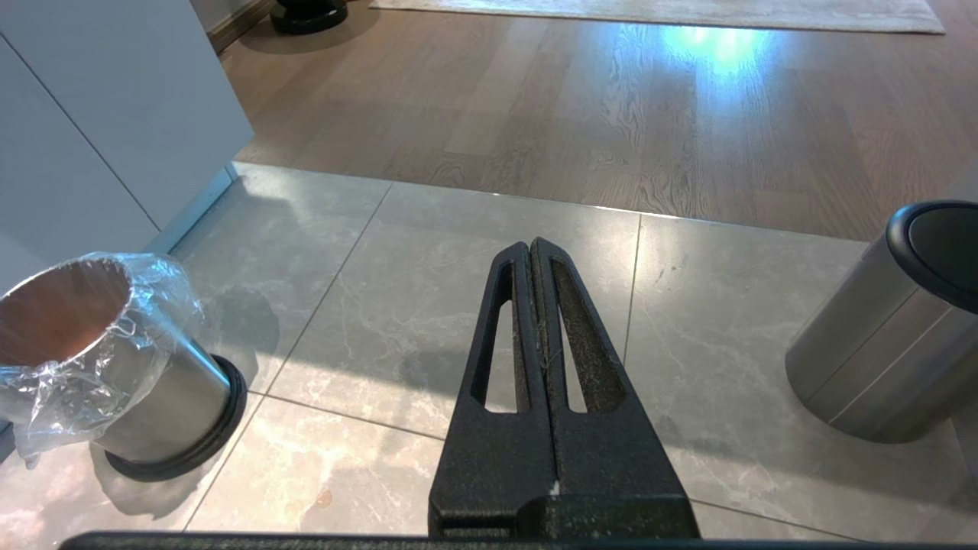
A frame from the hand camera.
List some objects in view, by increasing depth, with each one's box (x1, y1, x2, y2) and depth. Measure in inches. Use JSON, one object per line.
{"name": "metal trash can", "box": [785, 201, 978, 443], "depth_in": 24.5}
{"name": "metal trash can", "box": [0, 258, 247, 480], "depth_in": 28.0}
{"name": "clear plastic bag", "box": [0, 253, 203, 466], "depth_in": 28.7}
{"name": "black round base", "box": [105, 355, 248, 482], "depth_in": 30.8}
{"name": "white cabinet", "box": [0, 39, 157, 294], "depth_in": 31.0}
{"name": "white cabinet", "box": [0, 0, 252, 228], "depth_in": 34.4}

